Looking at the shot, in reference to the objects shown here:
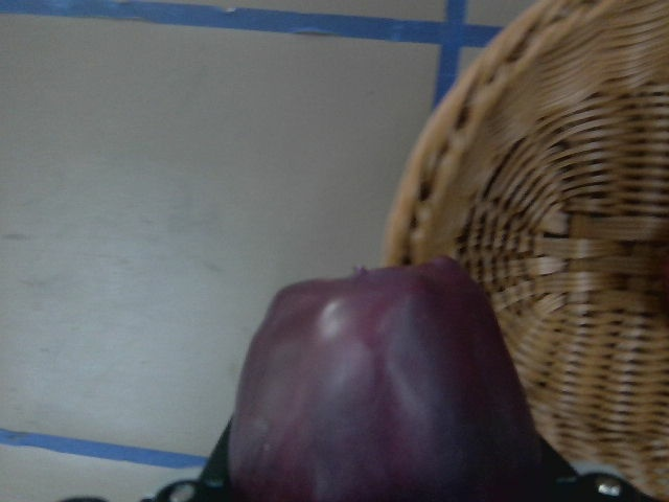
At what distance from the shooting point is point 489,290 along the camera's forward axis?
0.231 m

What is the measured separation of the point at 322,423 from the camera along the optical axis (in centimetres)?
13.0

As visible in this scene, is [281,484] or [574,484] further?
[281,484]

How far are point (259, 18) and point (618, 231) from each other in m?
0.197

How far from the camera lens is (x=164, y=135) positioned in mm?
246

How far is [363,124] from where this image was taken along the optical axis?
238 mm

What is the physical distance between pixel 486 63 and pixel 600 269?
11.9 centimetres

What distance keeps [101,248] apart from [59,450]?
0.124 metres

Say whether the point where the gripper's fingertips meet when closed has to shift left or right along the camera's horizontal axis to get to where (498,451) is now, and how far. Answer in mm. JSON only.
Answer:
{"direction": "right", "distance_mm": 30}

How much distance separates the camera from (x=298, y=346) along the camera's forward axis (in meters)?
0.147

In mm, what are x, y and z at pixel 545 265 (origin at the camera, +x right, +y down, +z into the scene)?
(99, 7, 230)

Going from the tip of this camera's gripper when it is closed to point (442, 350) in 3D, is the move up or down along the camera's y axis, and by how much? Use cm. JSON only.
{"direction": "up", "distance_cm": 2.9}

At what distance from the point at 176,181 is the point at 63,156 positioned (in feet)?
0.200

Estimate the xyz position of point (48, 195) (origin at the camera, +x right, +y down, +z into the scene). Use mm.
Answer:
(-152, -30, 256)

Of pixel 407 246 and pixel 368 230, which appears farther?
pixel 368 230

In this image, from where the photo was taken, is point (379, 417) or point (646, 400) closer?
point (379, 417)

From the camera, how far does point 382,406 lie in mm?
131

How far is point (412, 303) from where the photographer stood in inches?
5.74

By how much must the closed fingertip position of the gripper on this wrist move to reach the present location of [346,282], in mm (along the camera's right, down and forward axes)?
(-8, -47, 1)

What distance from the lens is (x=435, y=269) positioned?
161mm

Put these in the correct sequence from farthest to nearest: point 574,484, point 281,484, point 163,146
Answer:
point 163,146 → point 281,484 → point 574,484

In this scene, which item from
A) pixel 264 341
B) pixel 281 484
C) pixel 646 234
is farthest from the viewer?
pixel 646 234

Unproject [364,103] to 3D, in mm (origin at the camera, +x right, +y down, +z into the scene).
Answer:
(13, -72, 237)

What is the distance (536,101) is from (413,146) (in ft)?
0.194

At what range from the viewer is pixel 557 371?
236 millimetres

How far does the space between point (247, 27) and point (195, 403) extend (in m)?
0.198

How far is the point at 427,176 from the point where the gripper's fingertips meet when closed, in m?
0.088
